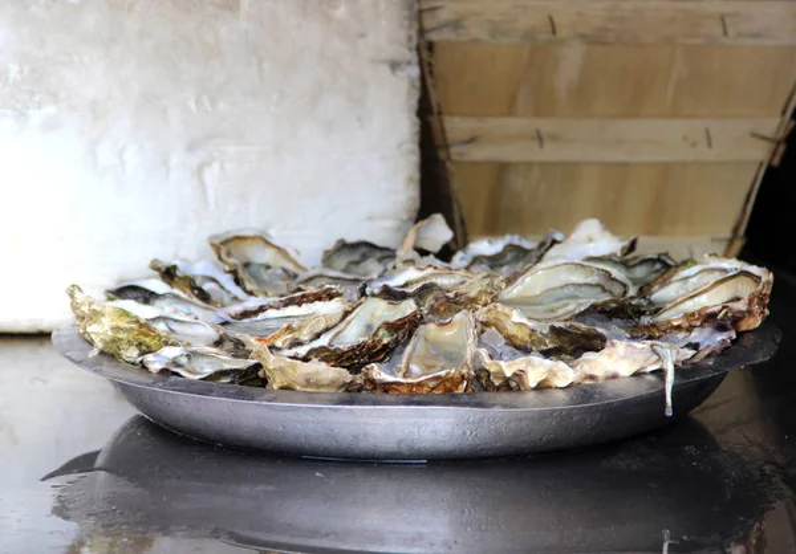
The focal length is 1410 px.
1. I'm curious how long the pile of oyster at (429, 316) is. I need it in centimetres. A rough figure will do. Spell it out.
Forty-three centimetres
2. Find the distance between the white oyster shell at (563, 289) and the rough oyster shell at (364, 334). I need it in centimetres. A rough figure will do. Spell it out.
Fifteen centimetres
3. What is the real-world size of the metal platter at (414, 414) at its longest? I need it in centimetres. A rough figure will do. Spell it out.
Forty centimetres
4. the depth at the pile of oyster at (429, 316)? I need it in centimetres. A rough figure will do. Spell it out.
Eighty-eight centimetres
